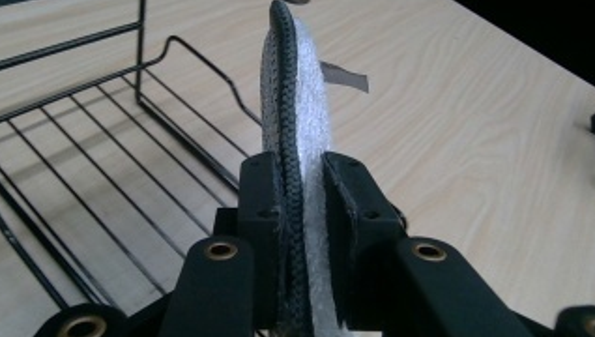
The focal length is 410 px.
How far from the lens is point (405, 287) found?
0.07 meters

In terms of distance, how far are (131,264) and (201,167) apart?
7.8cm

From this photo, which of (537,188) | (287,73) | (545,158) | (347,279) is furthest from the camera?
(545,158)

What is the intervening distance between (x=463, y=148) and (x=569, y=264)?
0.12 m

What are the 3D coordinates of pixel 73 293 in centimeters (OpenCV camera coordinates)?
(-10.8, 6.0, 18.8)

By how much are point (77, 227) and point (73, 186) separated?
2.8 centimetres

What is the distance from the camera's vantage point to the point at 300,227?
0.293 ft

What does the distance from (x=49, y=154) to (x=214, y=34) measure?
0.19 metres

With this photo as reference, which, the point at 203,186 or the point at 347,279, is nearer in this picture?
the point at 347,279

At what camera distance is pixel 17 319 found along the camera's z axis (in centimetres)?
17.3

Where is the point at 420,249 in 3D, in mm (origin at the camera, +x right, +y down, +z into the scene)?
(22, 14, 75)

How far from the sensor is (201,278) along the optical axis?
6.3cm

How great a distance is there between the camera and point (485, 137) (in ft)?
1.31

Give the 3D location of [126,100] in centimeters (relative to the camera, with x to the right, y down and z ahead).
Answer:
(-12.1, -4.8, 27.7)

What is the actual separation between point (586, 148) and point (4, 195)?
519 mm

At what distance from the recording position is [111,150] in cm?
24.7

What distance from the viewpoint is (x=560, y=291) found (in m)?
0.30

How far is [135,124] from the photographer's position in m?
0.27

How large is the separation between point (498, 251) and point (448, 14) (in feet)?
1.22

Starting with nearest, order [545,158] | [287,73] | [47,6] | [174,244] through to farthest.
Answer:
[287,73] < [174,244] < [47,6] < [545,158]

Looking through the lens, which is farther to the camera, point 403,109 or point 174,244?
point 403,109

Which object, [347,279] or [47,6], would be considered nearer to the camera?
[347,279]

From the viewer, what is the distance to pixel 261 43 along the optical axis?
1.233 ft
